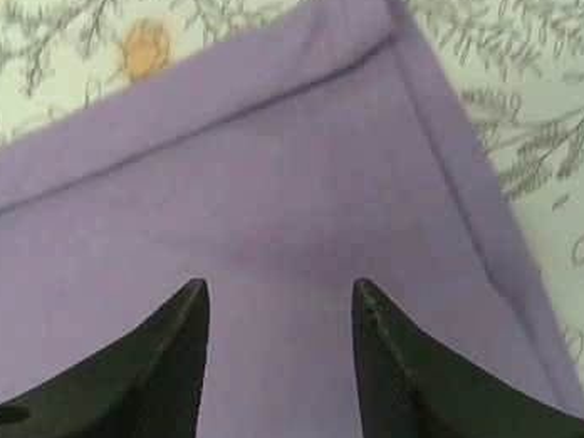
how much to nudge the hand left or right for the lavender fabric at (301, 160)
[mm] Right by 7 mm.
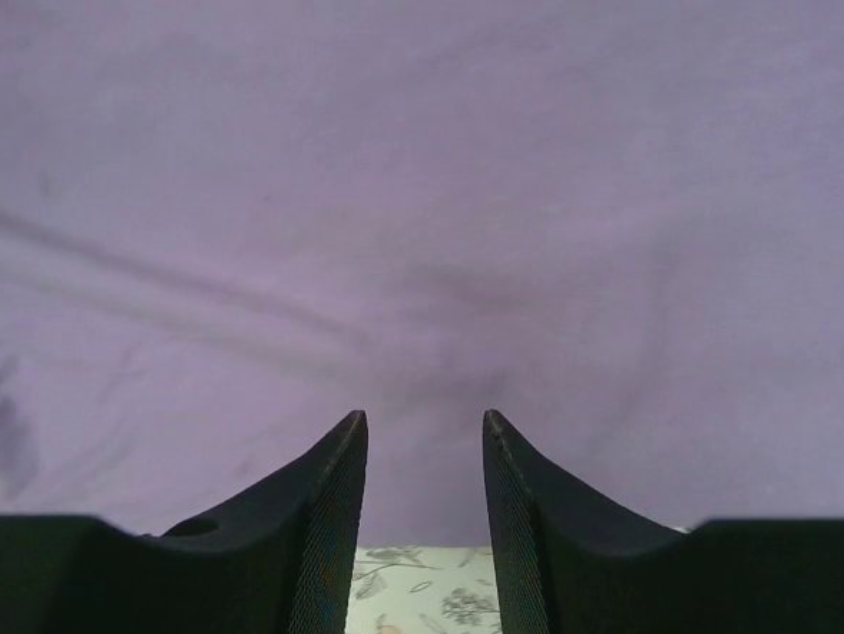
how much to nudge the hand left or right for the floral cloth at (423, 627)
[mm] Left by 1 mm.
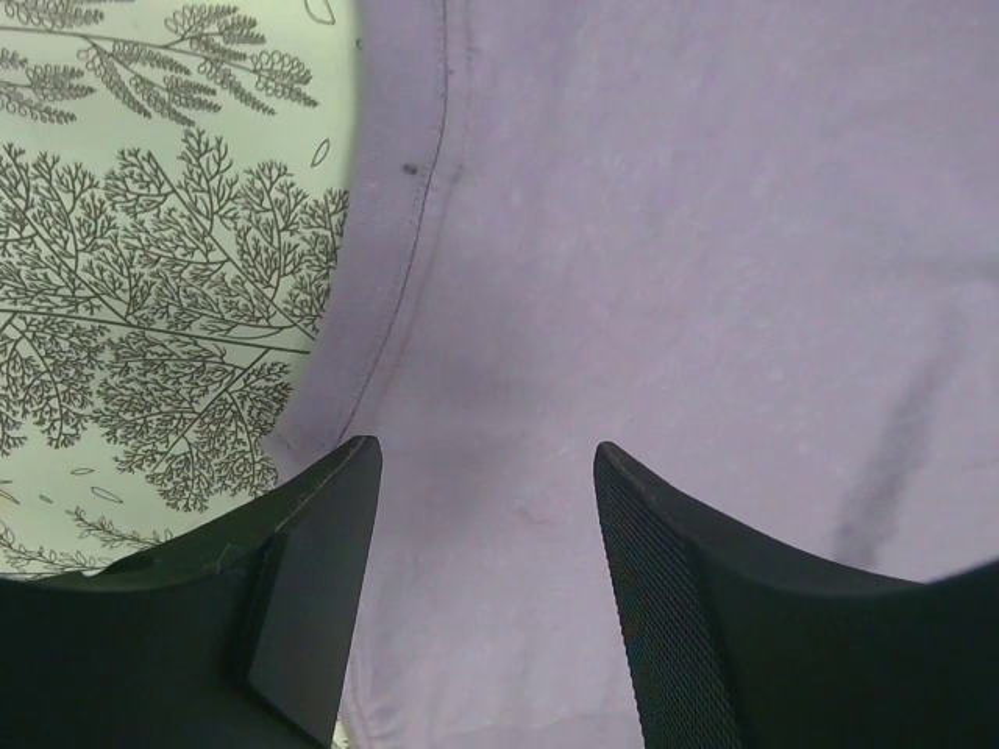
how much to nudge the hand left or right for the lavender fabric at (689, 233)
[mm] Right by 58 mm.
